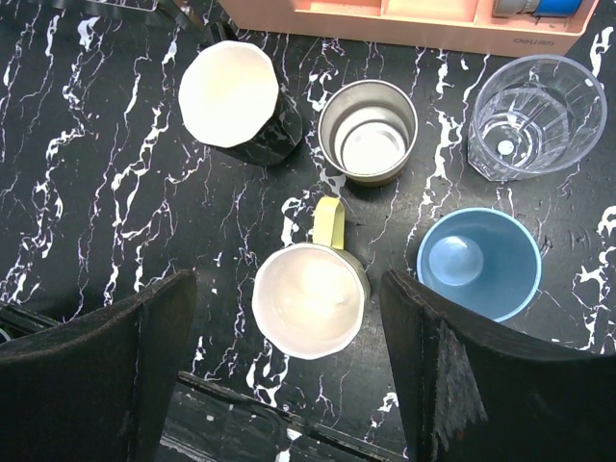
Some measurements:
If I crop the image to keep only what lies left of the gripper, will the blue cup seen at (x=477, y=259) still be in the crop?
no

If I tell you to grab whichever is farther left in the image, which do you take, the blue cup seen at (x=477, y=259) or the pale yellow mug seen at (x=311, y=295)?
the pale yellow mug

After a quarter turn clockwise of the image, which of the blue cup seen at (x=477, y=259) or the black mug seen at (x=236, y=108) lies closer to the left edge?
the blue cup

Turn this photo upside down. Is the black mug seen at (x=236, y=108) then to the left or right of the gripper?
right

